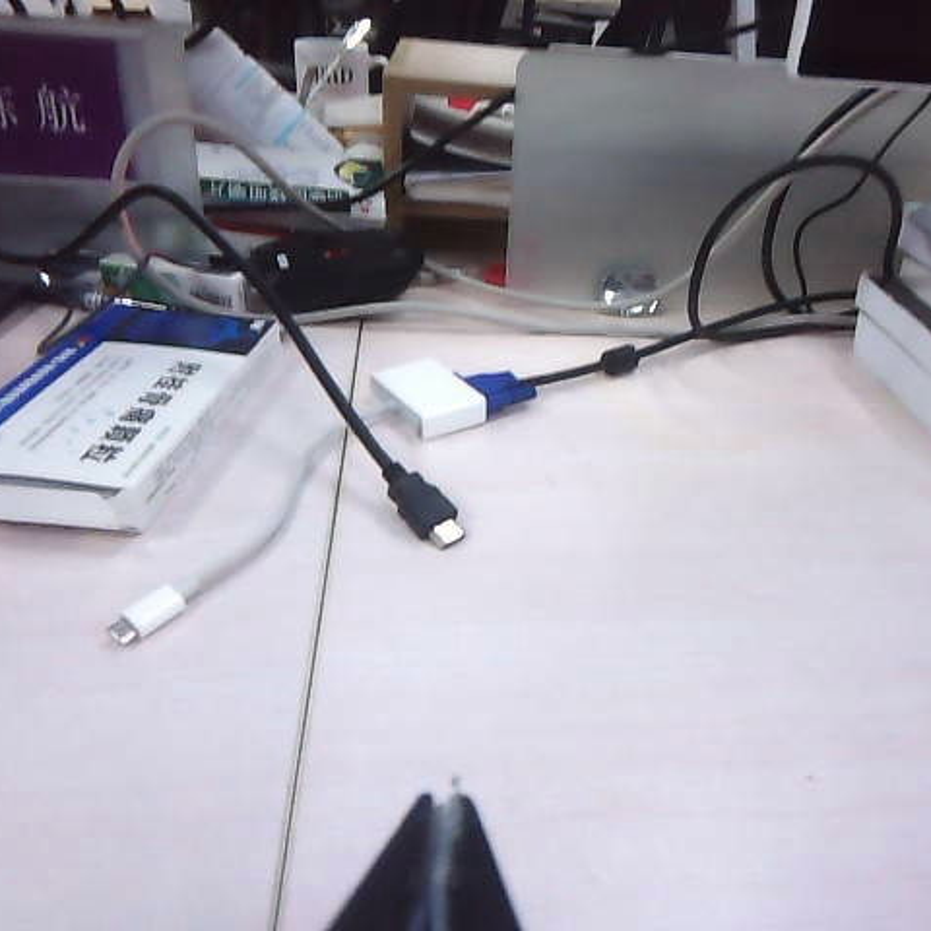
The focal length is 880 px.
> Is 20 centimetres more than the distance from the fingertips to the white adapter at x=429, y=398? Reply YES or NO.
NO
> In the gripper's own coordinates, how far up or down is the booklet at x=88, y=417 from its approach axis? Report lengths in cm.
The TCP, moving up or down in the end effector's frame to center on the booklet at x=88, y=417, needs to go 9.4 centimetres down.
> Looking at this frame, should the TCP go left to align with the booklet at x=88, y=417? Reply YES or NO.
YES
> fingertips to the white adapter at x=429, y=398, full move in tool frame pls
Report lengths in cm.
You'd move 4.8 centimetres to the left, 11.4 centimetres down and 35.9 centimetres forward.
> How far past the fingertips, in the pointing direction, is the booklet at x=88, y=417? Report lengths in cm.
29.3 centimetres or so.
